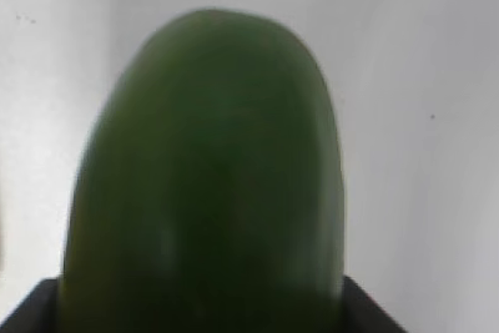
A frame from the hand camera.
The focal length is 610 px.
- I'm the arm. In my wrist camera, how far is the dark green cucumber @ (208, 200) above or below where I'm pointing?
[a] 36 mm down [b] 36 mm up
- b
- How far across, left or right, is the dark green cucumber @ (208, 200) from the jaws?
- 2 mm right.
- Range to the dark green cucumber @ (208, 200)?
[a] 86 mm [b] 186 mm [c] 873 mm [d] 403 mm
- a
